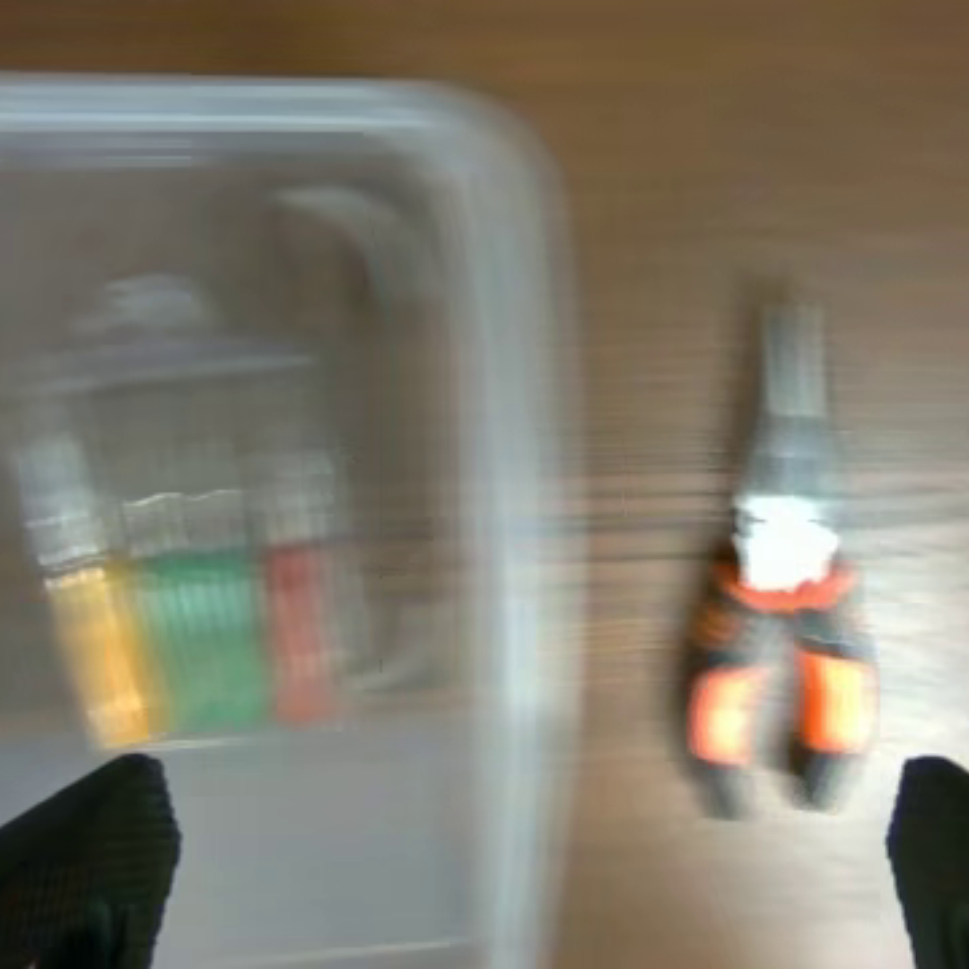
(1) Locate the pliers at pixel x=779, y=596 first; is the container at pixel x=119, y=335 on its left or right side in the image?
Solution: left
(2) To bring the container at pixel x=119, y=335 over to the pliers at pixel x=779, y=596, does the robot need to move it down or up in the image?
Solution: down
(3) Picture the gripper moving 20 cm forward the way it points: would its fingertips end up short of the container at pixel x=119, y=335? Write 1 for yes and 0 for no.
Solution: 0
